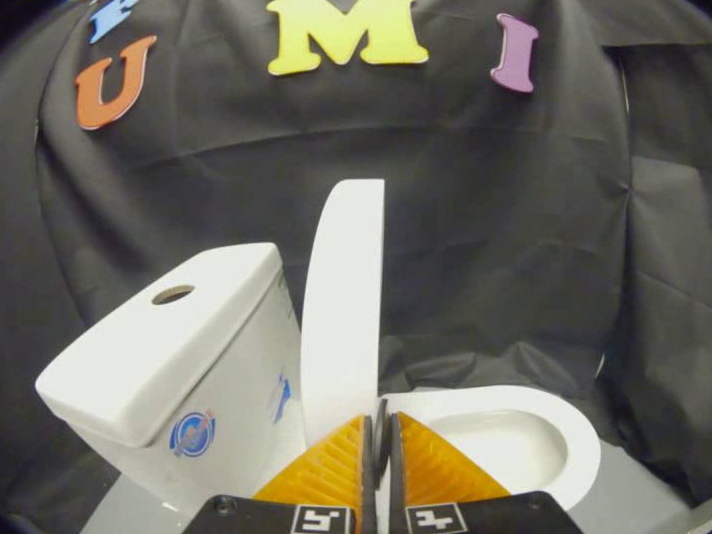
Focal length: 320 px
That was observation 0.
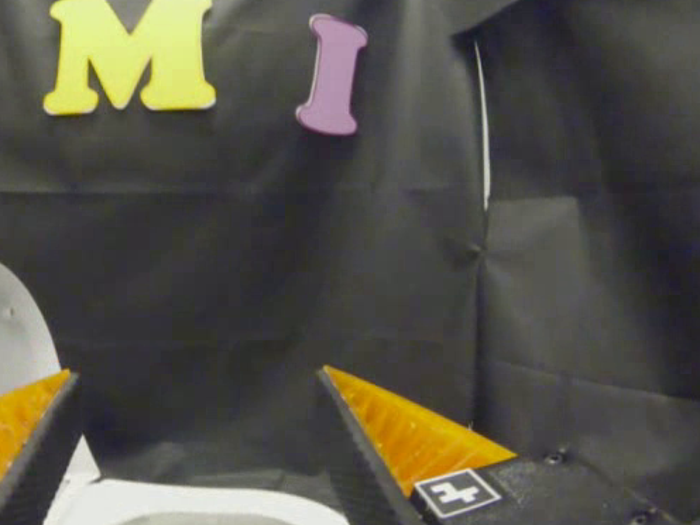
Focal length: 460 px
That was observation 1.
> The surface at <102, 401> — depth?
97.7 centimetres
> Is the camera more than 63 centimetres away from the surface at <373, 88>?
Yes
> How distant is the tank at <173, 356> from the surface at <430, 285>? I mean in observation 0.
89.4 centimetres
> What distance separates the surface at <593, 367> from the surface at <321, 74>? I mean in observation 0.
138.5 centimetres
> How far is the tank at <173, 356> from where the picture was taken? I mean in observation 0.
18.9 centimetres
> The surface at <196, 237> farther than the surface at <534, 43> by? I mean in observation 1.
17.3 centimetres
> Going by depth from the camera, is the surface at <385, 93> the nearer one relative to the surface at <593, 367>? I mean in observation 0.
Yes
